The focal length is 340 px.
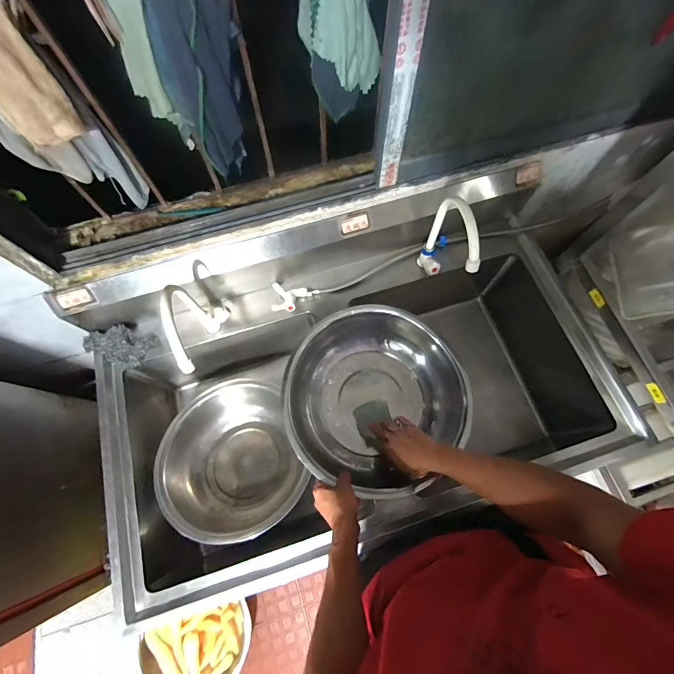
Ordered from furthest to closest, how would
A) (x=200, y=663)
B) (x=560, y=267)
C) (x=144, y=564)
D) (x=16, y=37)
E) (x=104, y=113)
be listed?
(x=200, y=663), (x=560, y=267), (x=144, y=564), (x=104, y=113), (x=16, y=37)

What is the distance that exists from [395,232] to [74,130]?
0.72 metres

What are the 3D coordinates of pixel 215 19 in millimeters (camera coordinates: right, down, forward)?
(-178, -465, 499)

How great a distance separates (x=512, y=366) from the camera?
1.09 meters

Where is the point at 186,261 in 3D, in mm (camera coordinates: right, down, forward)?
(-341, -170, 771)

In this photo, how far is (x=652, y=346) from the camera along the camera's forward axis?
47.62 inches

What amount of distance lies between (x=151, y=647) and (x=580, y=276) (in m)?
1.82

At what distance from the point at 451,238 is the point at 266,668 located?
64.83 inches

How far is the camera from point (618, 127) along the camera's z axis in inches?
32.62

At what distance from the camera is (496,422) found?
116.7 cm

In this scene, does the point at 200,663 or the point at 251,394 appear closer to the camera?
the point at 251,394

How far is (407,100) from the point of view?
60.5cm

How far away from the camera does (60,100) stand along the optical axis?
0.52m

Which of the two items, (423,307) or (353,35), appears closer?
(353,35)

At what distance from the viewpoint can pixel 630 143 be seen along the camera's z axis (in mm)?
858

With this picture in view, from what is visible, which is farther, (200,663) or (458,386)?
(200,663)

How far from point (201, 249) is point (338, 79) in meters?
0.44

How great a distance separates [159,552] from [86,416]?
56.1cm

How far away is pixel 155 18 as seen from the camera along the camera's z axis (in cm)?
47.7

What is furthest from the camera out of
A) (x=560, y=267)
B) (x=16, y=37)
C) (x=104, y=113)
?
(x=560, y=267)

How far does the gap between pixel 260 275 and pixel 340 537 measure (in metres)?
0.62

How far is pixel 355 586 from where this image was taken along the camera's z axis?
0.50m

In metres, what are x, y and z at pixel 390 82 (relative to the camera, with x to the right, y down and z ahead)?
(0.090, -0.429, 0.574)
